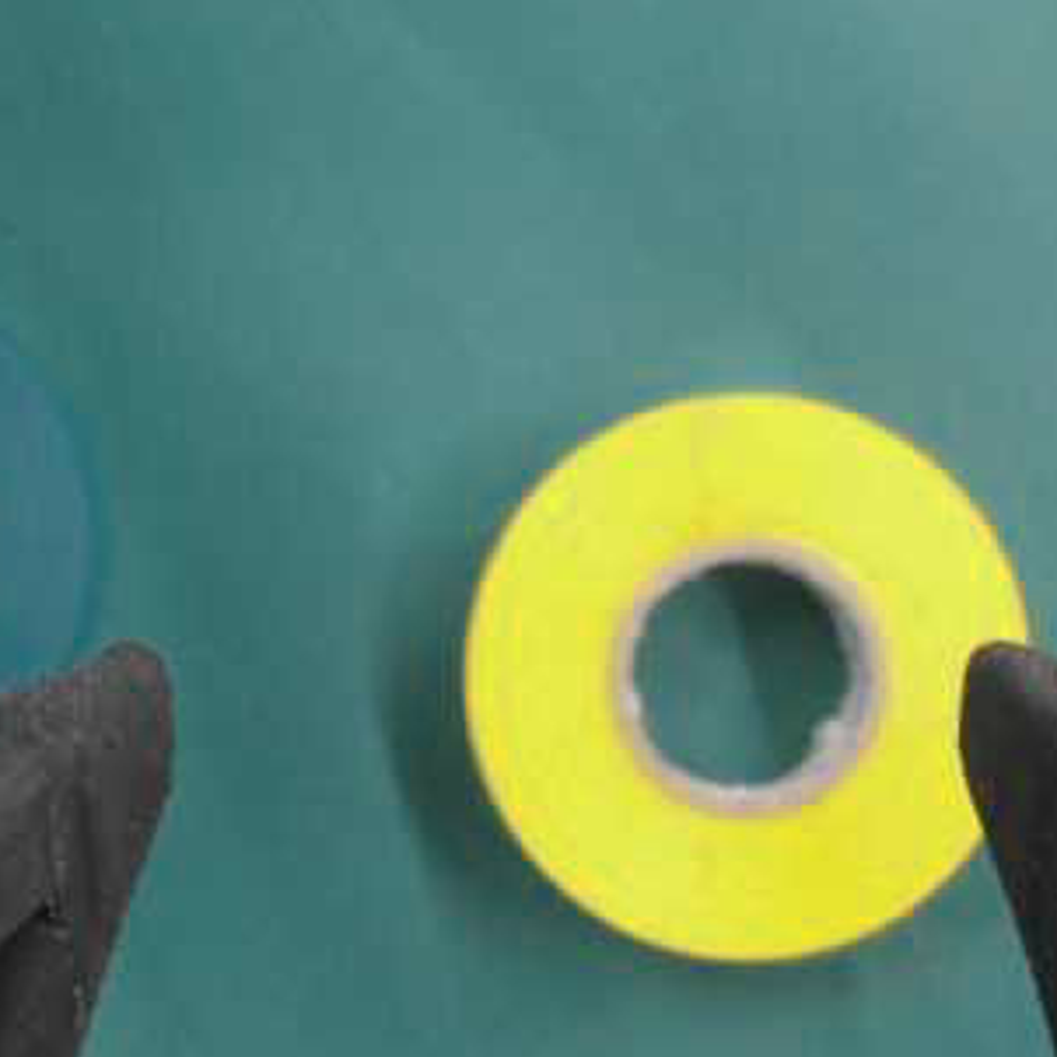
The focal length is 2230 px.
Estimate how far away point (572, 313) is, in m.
0.32
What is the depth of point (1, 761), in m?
0.13
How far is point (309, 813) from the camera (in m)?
0.32
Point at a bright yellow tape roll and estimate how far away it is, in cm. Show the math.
Location: (768, 873)
Edge pixels: (675, 951), (797, 398)
Size in the image = √((797 - 675)² + (951 - 398)²) = 566 px
True size ≈ 7.6 cm
Depth = focal length × true size / size in the image = 2230 × 7.6 / 566 = 29.9 cm
